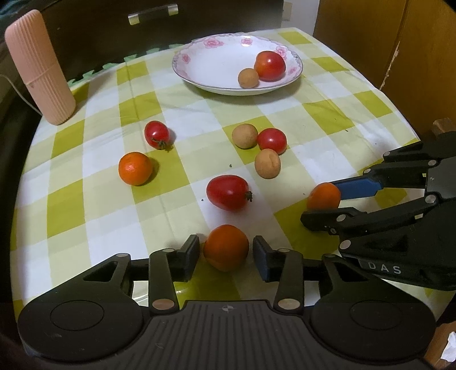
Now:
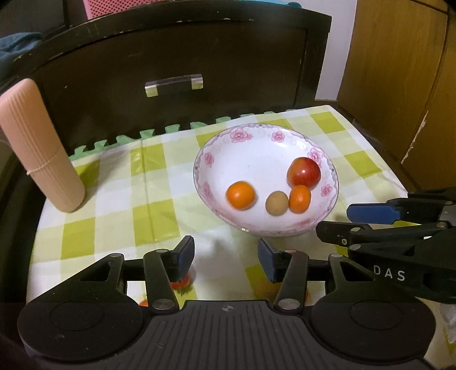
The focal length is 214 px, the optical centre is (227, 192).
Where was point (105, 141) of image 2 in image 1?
[93, 70]
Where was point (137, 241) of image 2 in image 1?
[123, 123]
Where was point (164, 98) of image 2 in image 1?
[145, 28]
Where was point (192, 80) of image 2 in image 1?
[169, 7]
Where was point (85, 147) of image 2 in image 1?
[74, 79]
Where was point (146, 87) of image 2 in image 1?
[129, 17]
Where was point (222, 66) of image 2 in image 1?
out of view
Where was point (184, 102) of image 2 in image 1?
[163, 28]
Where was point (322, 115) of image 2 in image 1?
[290, 34]
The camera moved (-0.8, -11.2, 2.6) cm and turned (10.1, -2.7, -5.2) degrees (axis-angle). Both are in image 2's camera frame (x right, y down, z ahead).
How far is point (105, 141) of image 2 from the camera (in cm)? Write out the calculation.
Same point in image 1: (93, 70)
Lens distortion: too large to triangulate
Estimated depth ~ 33.8 cm
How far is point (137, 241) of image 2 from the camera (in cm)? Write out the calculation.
Same point in image 1: (123, 123)
Lens distortion: too large to triangulate
Estimated depth ~ 23.1 cm
